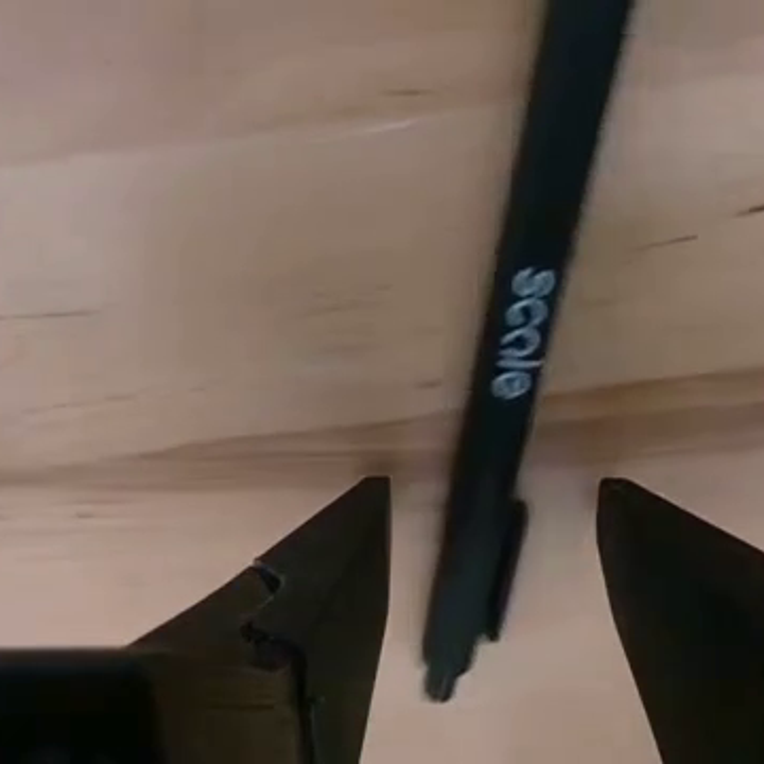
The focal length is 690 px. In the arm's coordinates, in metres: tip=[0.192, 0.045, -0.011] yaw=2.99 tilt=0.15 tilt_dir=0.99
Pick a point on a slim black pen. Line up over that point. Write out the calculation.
Slim black pen: at (506, 363)
Spot straight below the gripper: (504, 504)
Gap right in the picture ~ -0.001 m
Gap up in the picture ~ 0.025 m
Picture right, in the arm's axes = (cos(yaw), sin(yaw)) = (cos(2.99), sin(2.99)) = (-0.989, 0.151)
Picture up, in the arm's axes = (-sin(yaw), cos(yaw)) = (-0.151, -0.989)
Move = gap right * picture right + gap up * picture up = -0.001 * (-0.989, 0.151) + 0.025 * (-0.151, -0.989) = (-0.003, -0.025) m
New position = tip + move = (0.192, 0.045) + (-0.003, -0.025) = (0.189, 0.020) m
Distance to move = sqrt((-0.003)**2 + (-0.025)**2) = 0.025 m
Already lined up (within 0.02 m)? 0.025 >= 0.02, so no
